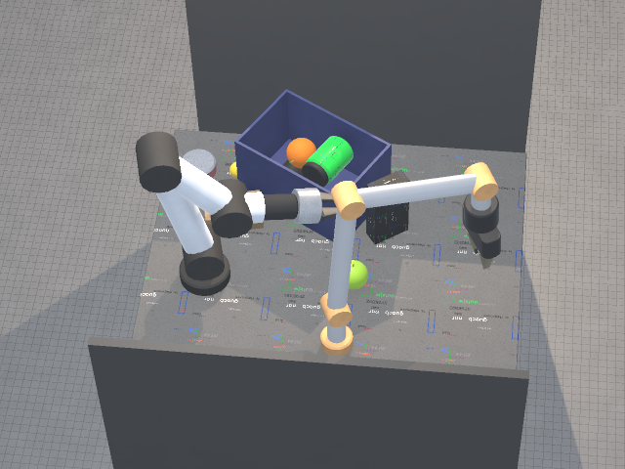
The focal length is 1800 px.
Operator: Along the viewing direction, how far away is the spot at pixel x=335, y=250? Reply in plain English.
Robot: Roughly 3.70 m from the viewpoint.
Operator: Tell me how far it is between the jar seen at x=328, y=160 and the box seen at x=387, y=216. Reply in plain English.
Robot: Looks like 0.19 m.
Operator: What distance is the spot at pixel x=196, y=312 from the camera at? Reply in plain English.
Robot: Approximately 4.04 m.
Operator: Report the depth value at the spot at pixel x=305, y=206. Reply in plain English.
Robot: That's 3.91 m.
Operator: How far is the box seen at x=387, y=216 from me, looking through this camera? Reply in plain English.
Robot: The depth is 4.09 m.
